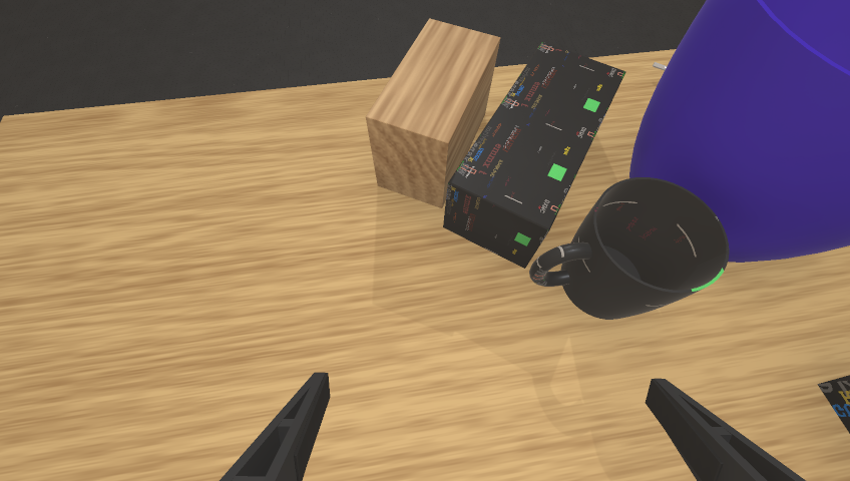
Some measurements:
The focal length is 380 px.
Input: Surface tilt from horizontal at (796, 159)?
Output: 89 degrees
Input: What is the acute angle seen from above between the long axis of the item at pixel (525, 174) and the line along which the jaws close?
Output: 61 degrees
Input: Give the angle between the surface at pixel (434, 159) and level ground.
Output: 90 degrees
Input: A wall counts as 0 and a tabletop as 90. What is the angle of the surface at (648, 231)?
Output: 6 degrees
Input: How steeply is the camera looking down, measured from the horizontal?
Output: 63 degrees
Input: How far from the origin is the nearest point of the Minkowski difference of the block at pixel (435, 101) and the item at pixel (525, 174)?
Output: 1 centimetre
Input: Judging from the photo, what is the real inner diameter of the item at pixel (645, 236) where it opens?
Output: 7 centimetres
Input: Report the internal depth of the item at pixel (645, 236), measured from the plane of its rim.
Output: 7 centimetres
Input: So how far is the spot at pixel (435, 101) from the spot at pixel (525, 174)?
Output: 8 centimetres
